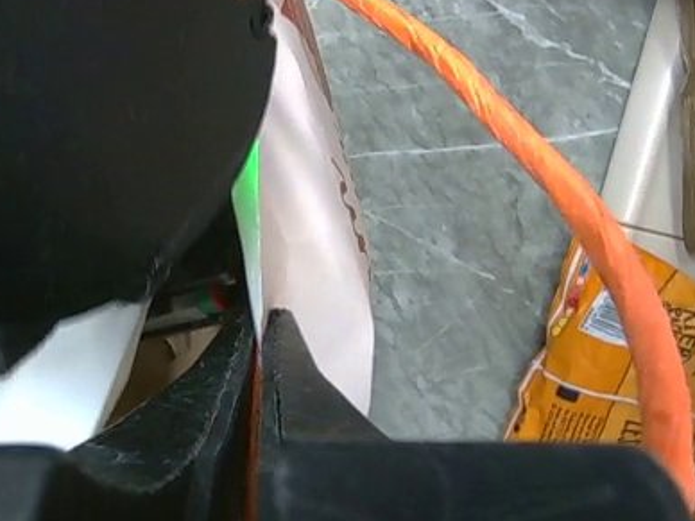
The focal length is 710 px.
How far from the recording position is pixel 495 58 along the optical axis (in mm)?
436

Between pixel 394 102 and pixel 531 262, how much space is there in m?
0.133

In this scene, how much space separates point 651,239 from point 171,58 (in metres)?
0.405

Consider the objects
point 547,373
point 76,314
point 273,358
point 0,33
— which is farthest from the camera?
point 547,373

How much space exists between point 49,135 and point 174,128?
18 millimetres

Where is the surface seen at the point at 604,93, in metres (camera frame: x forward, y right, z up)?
(0.444, 0.158, 0.103)

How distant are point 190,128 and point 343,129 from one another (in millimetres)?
353

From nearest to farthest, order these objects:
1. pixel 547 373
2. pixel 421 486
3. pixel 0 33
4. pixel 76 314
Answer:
pixel 421 486, pixel 0 33, pixel 76 314, pixel 547 373

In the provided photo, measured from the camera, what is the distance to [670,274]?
1.352 feet

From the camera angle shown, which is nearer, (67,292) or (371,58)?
(67,292)

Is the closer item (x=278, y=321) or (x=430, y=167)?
(x=278, y=321)

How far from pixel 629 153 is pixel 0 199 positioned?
16.67 inches

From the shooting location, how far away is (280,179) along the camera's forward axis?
0.139 metres

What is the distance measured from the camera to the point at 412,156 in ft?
1.448

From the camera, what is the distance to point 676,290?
40.6cm

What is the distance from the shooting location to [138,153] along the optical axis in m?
0.082

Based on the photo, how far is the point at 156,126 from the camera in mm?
83

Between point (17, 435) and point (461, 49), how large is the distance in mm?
358

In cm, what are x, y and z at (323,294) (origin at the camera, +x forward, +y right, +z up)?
(15.5, -0.6, -0.7)

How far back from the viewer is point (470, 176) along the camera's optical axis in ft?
1.463

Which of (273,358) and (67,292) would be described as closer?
(67,292)

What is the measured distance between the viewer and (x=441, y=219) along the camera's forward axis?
0.449 metres

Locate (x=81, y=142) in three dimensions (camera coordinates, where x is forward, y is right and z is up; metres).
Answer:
(0.075, -0.029, 0.013)
